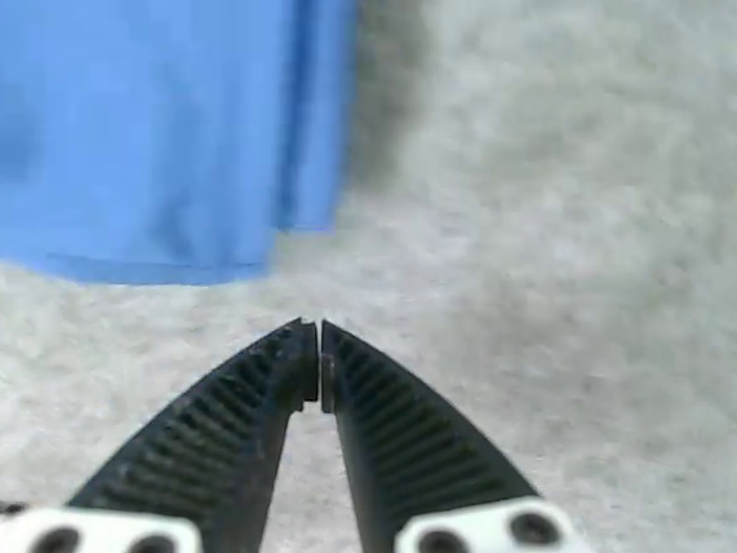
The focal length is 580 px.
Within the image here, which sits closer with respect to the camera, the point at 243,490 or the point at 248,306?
the point at 243,490

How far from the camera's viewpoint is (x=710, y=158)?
0.463 ft

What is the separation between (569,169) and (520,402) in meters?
0.08

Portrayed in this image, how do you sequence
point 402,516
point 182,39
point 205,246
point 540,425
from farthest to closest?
point 540,425
point 205,246
point 182,39
point 402,516

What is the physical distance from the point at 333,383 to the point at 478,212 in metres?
0.06

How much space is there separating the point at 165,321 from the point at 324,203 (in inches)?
2.86

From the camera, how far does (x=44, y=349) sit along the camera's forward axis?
20.0 cm

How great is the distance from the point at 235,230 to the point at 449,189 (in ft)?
0.19

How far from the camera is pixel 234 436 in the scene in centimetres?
9.7

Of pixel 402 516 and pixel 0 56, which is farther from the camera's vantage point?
pixel 0 56

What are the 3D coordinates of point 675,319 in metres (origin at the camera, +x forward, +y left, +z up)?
(0.167, -0.085, -0.012)

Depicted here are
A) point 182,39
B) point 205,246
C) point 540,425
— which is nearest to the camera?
point 182,39

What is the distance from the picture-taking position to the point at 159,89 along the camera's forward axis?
14.2cm

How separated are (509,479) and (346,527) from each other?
16.5 cm

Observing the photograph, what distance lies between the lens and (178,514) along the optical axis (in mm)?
82

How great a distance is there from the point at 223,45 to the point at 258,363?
74 millimetres

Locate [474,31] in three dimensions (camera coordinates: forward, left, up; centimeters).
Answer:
(13.1, -2.4, 5.5)

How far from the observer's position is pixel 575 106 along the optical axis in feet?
0.45

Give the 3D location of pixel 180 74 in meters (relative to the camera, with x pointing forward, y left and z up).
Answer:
(0.140, 0.046, 0.049)

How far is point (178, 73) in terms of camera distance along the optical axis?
14.0 cm

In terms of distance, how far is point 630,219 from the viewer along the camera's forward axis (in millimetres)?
152

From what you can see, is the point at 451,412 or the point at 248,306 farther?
the point at 248,306

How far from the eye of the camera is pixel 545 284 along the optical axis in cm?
16.5
